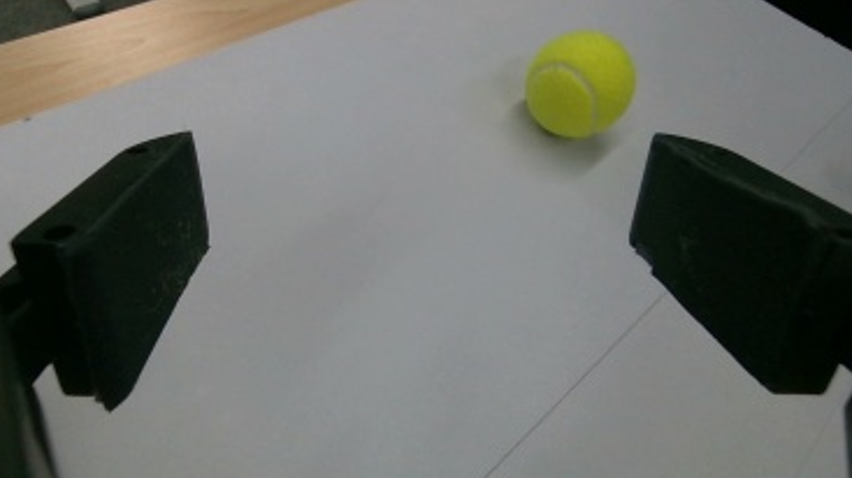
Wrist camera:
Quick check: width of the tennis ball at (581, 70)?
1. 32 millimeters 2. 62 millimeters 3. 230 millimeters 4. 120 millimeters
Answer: 2
